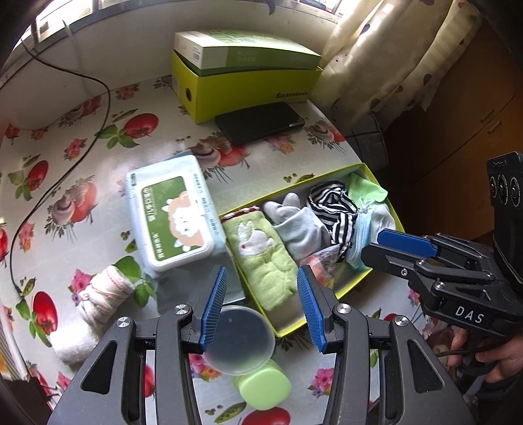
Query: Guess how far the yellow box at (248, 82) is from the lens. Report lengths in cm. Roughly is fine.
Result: The yellow box at (248, 82) lies at roughly 28 centimeters from the camera.
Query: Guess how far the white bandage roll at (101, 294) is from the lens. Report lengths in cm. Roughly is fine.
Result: The white bandage roll at (101, 294) lies at roughly 15 centimeters from the camera.
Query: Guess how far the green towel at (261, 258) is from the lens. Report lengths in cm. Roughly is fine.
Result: The green towel at (261, 258) lies at roughly 21 centimeters from the camera.
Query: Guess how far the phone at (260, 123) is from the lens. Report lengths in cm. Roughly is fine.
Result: The phone at (260, 123) lies at roughly 33 centimeters from the camera.
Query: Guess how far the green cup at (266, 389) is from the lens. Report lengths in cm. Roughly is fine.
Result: The green cup at (266, 389) lies at roughly 14 centimeters from the camera.
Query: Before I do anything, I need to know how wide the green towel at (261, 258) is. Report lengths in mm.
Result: In reality, the green towel at (261, 258) is 58 millimeters wide.
